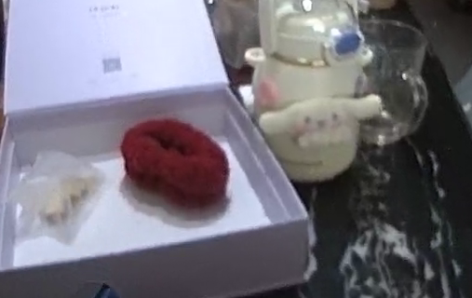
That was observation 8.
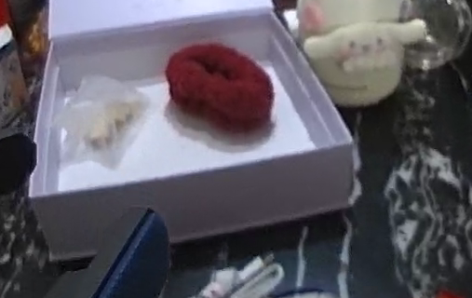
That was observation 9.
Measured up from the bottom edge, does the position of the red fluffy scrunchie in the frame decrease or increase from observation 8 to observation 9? increase
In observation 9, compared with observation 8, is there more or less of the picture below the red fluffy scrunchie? more
